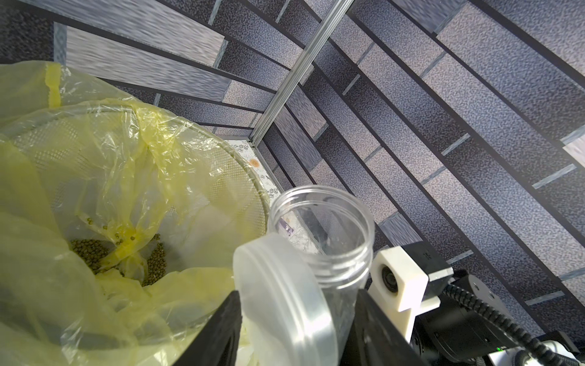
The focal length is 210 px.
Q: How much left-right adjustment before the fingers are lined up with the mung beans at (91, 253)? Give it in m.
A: 0.275 m to the left, more or less.
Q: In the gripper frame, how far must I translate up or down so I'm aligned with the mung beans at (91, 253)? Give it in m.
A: It's 0.118 m down.
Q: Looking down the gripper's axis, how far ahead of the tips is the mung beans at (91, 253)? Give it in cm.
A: Estimated 14.4 cm.
